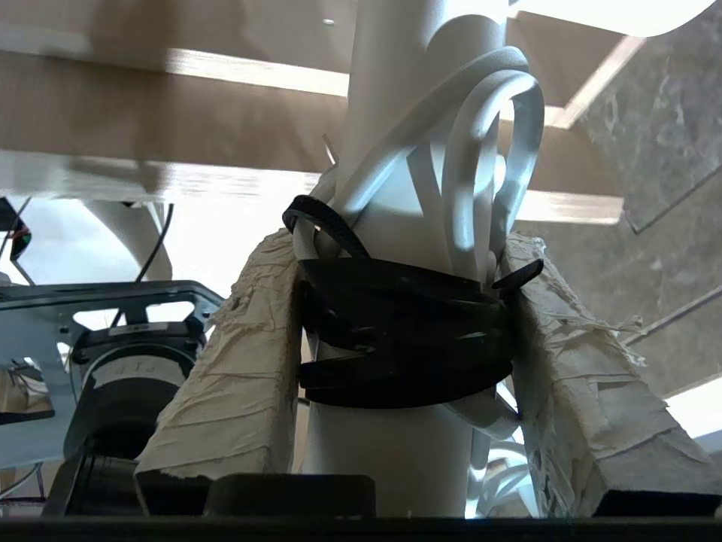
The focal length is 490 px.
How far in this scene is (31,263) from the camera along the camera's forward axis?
0.653m

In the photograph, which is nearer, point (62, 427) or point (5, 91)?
point (5, 91)

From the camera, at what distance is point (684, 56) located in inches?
15.84

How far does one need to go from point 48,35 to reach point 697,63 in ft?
1.562

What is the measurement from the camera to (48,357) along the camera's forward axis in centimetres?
35.7

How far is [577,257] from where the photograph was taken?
20.41 inches

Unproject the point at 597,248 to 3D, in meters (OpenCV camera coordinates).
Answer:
(0.242, -0.023, 0.492)

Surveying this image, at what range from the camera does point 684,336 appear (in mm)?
408

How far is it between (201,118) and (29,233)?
47.5 cm

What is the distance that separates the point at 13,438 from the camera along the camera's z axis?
0.379m

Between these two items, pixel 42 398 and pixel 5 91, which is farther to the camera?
pixel 42 398

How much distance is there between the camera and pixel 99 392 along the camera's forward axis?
314 millimetres

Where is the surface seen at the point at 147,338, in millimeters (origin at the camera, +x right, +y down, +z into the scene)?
(-157, 49, 352)

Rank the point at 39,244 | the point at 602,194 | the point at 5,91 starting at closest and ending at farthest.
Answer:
the point at 5,91
the point at 602,194
the point at 39,244

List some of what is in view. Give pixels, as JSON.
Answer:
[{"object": "black tie", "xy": [395, 338]}, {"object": "hair dryer", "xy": [414, 150]}]

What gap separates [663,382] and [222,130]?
1.382 feet

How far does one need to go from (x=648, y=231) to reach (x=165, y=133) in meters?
0.411

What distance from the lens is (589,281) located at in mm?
504
